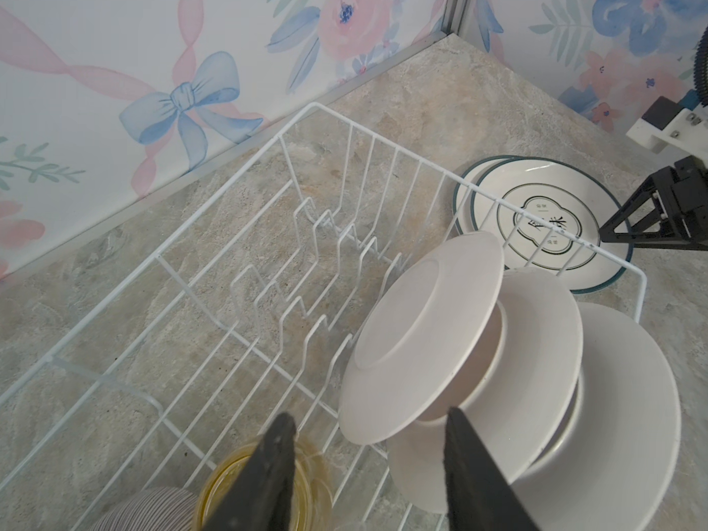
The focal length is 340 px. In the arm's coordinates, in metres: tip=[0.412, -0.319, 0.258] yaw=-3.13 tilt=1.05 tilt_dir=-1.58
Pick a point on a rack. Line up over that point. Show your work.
Rack: pixel (257, 325)
Spot straight below the gripper: (352, 460)
Offset right in the image ≈ -0.097 m
Offset up in the image ≈ 0.109 m
Image right, in the arm's axes = (cos(yaw), sin(yaw)) = (cos(-3.13), sin(-3.13)) = (-1.000, -0.012)
Image up, in the arm's axes = (-sin(yaw), cos(yaw)) = (0.012, -1.000)
Move = offset right × image right + offset up × image up = -0.097 × (-1.000, -0.012) + 0.109 × (0.012, -1.000) = (0.098, -0.108) m
Goal = tip + move = (0.412, -0.319) + (0.098, -0.108) = (0.510, -0.427) m
Length of the move = √(0.098² + (-0.108)²) = 0.146 m
Already lined up (within 0.02 m)? 0.146 ≥ 0.02, so no
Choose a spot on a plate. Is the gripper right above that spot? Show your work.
Plate: pixel (601, 487)
Spot straight below the gripper: (352, 460)
Offset right in the image ≈ 0.124 m
Offset up in the image ≈ -0.015 m
Image right, in the arm's axes = (cos(yaw), sin(yaw)) = (cos(-3.13), sin(-3.13)) = (-1.000, -0.012)
Image up, in the arm's axes = (-sin(yaw), cos(yaw)) = (0.012, -1.000)
Move = offset right × image right + offset up × image up = 0.124 × (-1.000, -0.012) + (-0.015) × (0.012, -1.000) = (-0.124, 0.014) m
Goal = tip + move = (0.412, -0.319) + (-0.124, 0.014) = (0.288, -0.305) m
Length of the move = √((-0.124)² + 0.014²) = 0.125 m
Lined up (within 0.02 m)? 0.125 ≥ 0.02, so no
